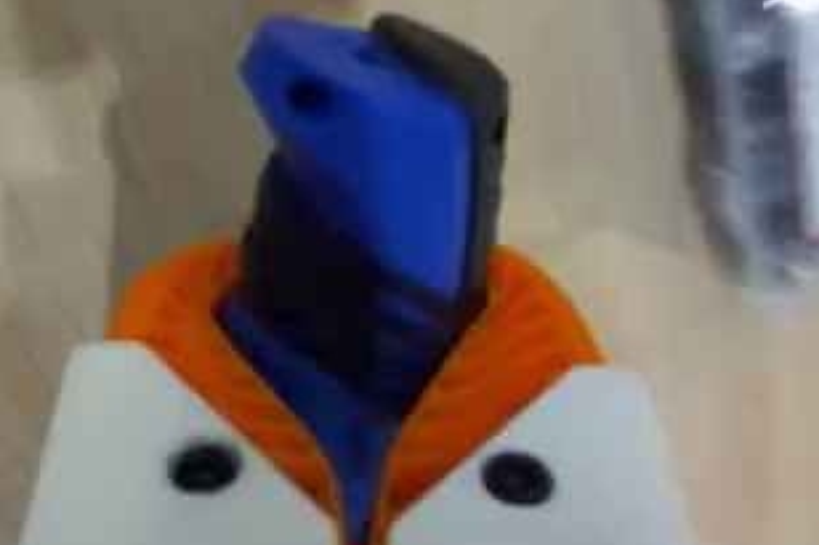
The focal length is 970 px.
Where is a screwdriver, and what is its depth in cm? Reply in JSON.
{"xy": [370, 158], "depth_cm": 14.6}
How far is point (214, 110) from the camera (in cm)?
27.0
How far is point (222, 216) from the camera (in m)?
0.284
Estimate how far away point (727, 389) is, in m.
0.393
